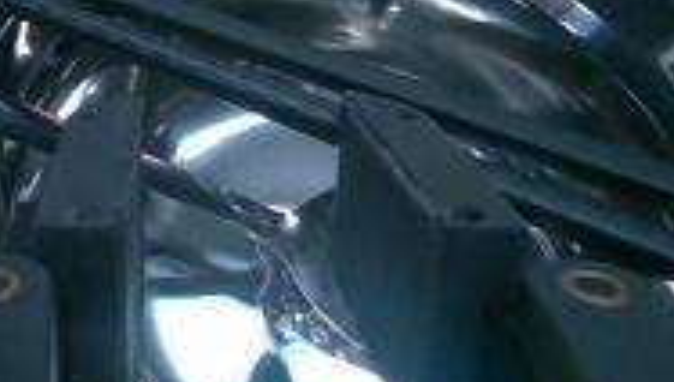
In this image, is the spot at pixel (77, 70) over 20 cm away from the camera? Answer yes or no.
No.
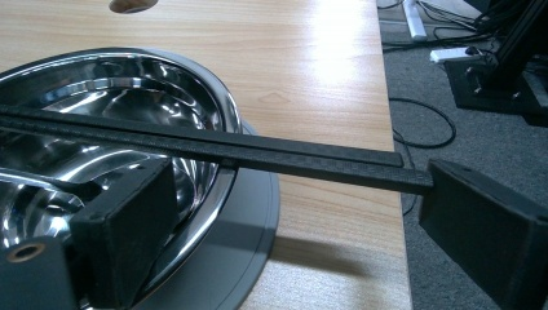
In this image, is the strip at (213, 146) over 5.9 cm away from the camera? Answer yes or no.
Yes.
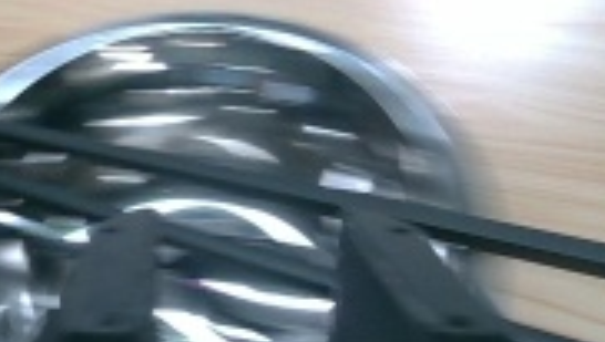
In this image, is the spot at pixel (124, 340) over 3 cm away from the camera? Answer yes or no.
Yes.
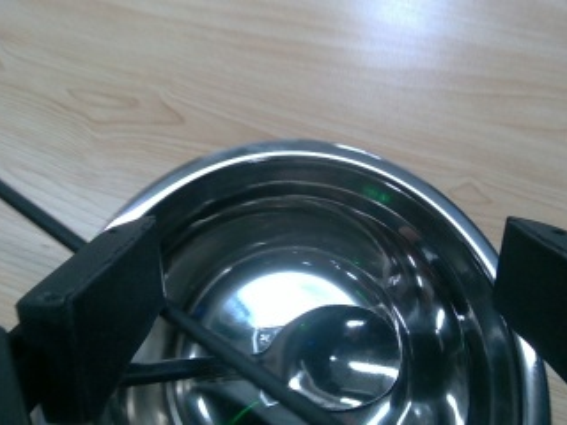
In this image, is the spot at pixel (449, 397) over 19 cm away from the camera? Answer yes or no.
No.
